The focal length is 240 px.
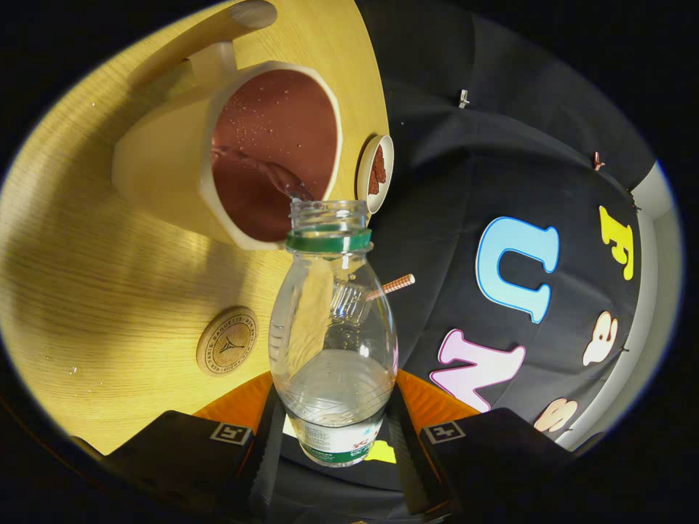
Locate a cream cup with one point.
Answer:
(229, 153)

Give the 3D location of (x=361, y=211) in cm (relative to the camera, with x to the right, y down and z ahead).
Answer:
(0.5, -2.2, 9.0)

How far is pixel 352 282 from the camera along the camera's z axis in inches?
3.55

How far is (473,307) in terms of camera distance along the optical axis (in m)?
0.580

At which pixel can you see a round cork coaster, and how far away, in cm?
(227,341), 20.7 cm

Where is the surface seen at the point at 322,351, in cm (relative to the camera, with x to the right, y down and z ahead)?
(-1.0, 4.0, 8.7)

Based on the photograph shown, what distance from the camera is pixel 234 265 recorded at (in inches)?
8.11

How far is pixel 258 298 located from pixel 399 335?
18.17 inches

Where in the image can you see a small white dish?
[376,173]

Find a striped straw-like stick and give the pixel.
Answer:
[391, 285]

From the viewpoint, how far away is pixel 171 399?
5.61 inches

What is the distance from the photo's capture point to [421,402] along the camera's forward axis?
9.0 centimetres

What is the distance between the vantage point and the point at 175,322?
0.147 metres

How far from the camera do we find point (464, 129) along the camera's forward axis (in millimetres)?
677

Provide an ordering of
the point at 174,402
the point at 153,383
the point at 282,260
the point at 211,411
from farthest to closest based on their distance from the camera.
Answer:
1. the point at 282,260
2. the point at 174,402
3. the point at 153,383
4. the point at 211,411

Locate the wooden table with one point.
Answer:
(84, 255)

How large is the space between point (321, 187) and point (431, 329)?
0.589 m

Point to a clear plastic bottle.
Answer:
(331, 342)

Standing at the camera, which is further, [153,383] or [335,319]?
[153,383]

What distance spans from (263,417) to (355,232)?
3.88 inches

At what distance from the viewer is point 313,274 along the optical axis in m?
0.088

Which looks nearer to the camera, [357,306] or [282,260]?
[357,306]

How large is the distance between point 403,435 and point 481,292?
24.40 inches
